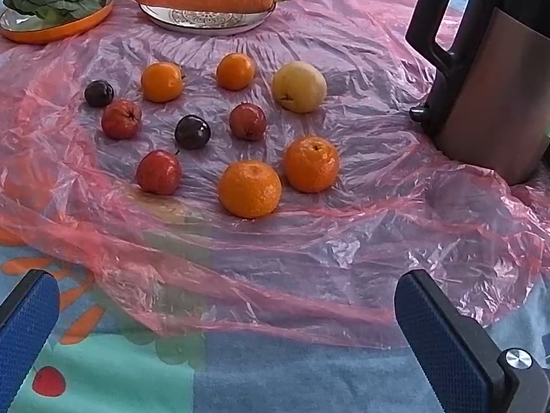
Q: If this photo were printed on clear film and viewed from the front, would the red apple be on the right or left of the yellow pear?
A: Left
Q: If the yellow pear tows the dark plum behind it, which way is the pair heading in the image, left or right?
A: Right
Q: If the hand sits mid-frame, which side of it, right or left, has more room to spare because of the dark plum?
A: Right
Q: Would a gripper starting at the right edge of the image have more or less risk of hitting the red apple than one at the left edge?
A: Less
